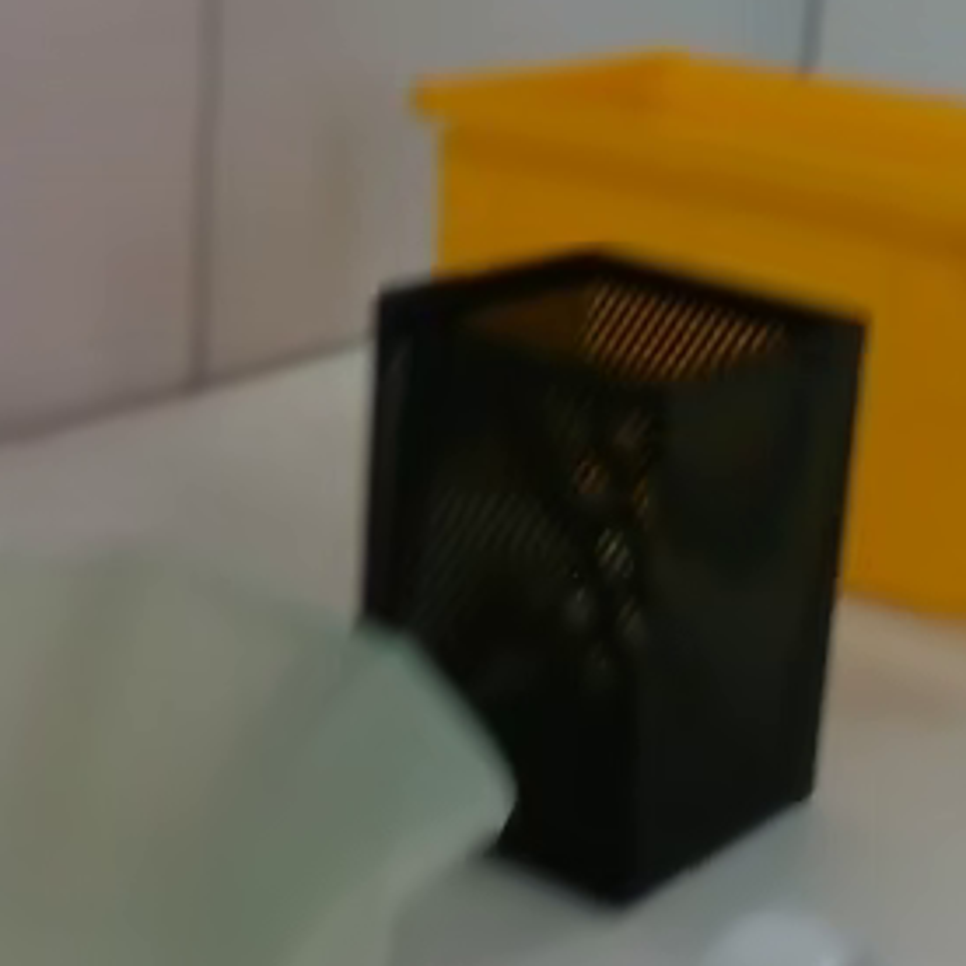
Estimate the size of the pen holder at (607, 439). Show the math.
True size ≈ 13.2 cm
Edges: (563, 881), (627, 265)
Size in the image = √((627 − 563)² + (881 − 265)²) = 619 px
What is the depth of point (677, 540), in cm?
39.2
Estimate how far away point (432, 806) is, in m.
0.34
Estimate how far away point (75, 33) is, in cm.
62.4
